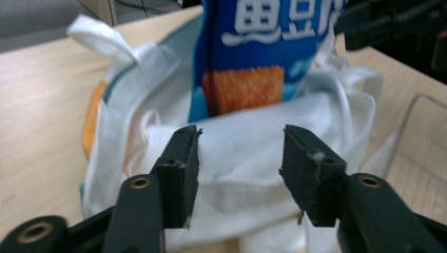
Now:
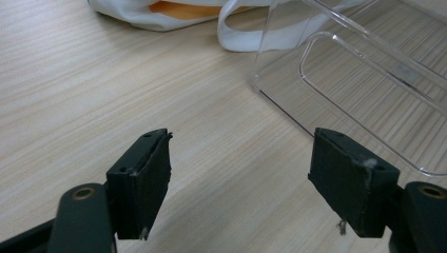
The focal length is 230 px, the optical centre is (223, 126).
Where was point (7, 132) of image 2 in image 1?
out of view
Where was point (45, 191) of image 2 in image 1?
out of view
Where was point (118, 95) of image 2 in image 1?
out of view
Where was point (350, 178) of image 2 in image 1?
on the gripper
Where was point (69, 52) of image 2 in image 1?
out of view
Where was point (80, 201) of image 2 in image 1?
on the gripper
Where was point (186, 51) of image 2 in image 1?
out of view
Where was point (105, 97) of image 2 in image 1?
out of view
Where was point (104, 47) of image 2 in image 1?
out of view
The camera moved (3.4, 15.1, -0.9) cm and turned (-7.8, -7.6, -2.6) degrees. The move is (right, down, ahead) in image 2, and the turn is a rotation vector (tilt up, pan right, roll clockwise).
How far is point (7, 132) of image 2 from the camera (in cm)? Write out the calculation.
In image 1: out of view, so can't triangulate
Depth ≈ 13.8 cm
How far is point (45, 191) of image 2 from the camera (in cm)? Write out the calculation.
In image 1: out of view, so can't triangulate
Depth ≈ 12.3 cm
